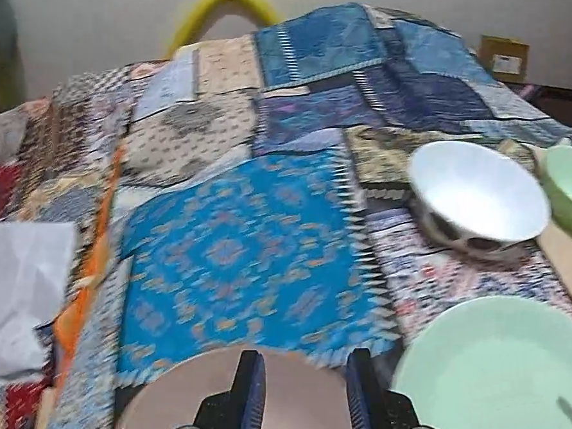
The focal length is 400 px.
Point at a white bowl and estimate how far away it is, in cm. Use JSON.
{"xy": [492, 205], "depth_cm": 38.1}
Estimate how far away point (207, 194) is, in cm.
39.8
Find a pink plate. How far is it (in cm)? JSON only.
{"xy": [310, 426], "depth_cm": 22.7}
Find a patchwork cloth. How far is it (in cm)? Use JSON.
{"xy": [260, 255], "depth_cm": 35.5}
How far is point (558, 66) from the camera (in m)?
1.686
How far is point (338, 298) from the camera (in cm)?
32.1
